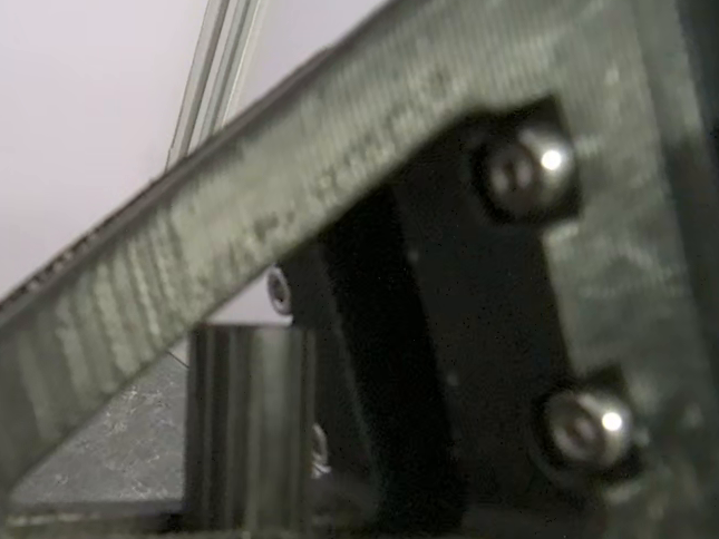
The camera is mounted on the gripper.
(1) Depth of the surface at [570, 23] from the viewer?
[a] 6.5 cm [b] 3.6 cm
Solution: a
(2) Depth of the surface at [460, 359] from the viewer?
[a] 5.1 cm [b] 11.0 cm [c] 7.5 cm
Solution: c
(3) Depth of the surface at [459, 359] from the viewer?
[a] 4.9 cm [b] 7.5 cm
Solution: b
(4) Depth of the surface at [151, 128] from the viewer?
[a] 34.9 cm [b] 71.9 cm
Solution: b
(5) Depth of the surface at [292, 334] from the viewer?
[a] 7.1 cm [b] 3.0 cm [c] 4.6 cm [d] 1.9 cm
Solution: a
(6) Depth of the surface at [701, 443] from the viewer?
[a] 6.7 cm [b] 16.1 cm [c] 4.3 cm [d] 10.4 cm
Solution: a
